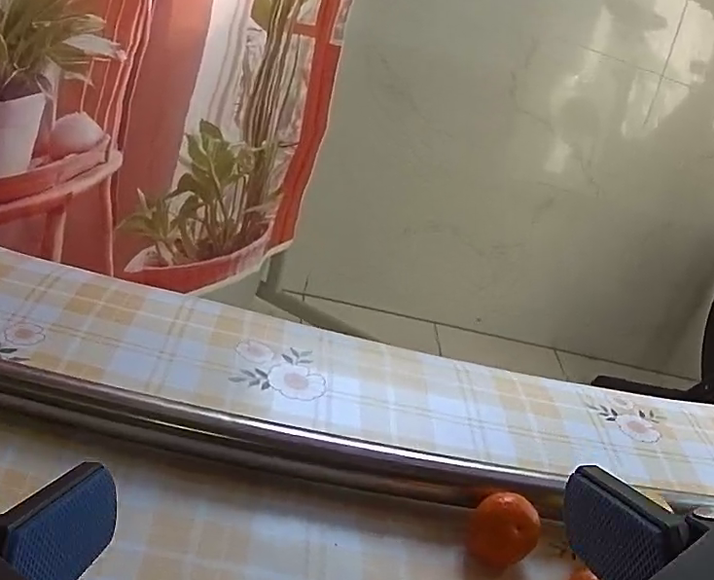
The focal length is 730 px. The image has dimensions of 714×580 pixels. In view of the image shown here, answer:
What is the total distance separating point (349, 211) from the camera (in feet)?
4.873

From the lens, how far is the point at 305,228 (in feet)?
4.893

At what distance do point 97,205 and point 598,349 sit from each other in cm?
124.6

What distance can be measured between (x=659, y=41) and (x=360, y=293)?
837 mm

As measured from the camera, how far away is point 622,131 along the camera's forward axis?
4.724ft

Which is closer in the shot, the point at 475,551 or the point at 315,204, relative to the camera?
the point at 475,551

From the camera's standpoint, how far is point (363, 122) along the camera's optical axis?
1403 mm

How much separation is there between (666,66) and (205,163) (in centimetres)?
98.0

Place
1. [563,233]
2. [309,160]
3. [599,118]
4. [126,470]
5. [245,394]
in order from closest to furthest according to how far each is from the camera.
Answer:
[126,470]
[245,394]
[309,160]
[599,118]
[563,233]

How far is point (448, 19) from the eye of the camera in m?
1.324

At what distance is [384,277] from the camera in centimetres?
155.9

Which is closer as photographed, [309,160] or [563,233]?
[309,160]

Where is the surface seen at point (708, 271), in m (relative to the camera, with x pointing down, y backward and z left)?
(-0.045, -1.588, -0.835)

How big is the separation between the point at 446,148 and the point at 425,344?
1.347 ft

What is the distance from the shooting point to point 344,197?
146.9cm

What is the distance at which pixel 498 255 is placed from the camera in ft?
5.102

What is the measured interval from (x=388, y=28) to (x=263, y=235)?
0.473 meters

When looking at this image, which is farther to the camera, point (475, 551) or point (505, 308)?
point (505, 308)

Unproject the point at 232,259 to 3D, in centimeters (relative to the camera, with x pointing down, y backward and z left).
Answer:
(-4.9, -115.5, 20.0)

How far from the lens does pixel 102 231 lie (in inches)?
33.98

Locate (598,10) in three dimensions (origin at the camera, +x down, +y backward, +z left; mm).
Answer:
(-557, -1323, -484)

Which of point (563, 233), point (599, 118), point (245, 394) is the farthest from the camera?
point (563, 233)

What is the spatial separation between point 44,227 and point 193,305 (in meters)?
0.334
